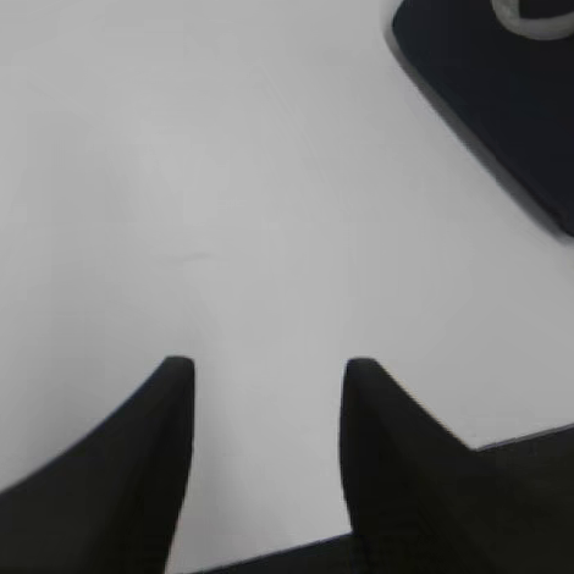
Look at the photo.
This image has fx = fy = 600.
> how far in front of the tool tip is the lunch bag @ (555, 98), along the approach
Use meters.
Still 0.309 m.
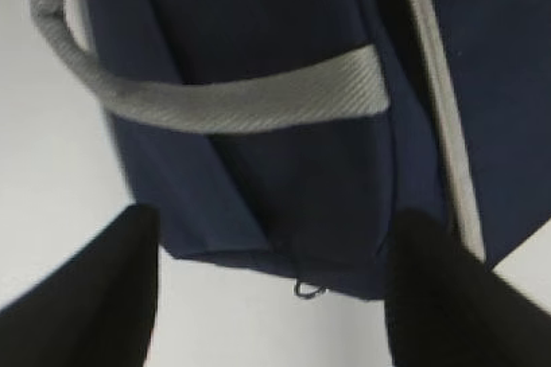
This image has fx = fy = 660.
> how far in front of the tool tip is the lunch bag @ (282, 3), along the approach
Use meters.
Still 0.130 m.
